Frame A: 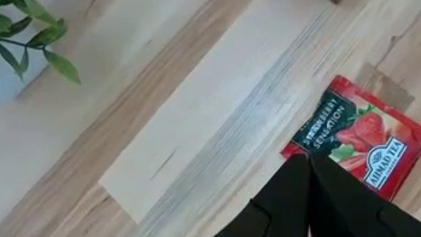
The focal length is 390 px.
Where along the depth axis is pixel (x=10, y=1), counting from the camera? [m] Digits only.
0.245
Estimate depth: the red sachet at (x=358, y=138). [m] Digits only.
0.239
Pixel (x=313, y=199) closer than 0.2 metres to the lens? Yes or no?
yes
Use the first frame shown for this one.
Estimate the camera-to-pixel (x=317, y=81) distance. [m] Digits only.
0.256
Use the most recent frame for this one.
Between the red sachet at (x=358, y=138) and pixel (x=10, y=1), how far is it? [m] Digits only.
0.224
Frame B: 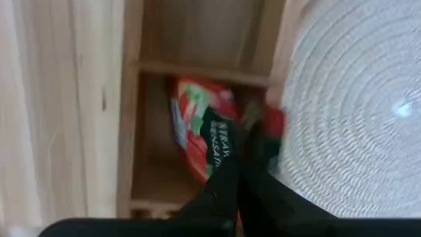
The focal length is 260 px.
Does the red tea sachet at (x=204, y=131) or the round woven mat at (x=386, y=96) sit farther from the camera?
round woven mat
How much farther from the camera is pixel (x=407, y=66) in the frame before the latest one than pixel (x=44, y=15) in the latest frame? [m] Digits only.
0.088
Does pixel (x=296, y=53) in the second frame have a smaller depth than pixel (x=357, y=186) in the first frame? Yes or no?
no
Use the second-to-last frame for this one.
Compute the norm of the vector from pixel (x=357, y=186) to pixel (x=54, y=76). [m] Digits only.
0.284
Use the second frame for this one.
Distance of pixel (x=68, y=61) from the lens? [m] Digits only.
0.161
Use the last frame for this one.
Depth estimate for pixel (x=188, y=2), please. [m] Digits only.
0.151
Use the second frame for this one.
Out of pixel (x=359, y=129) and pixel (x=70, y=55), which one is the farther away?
pixel (x=359, y=129)
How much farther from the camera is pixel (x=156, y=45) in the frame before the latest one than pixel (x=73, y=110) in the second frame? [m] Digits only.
0.126
